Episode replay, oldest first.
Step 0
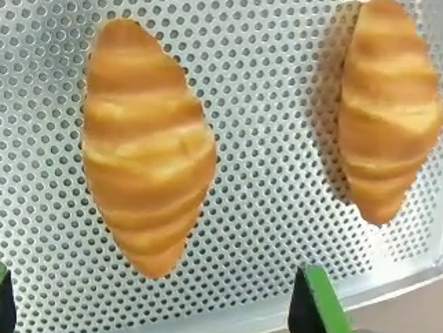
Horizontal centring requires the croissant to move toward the right.
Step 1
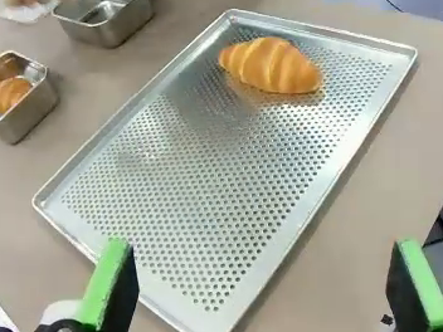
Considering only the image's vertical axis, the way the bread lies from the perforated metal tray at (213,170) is up.
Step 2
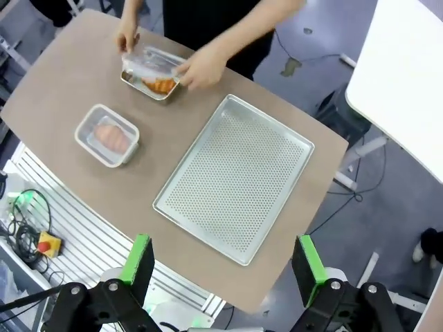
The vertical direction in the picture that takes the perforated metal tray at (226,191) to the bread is up.
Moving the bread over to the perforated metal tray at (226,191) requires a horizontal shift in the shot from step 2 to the right.
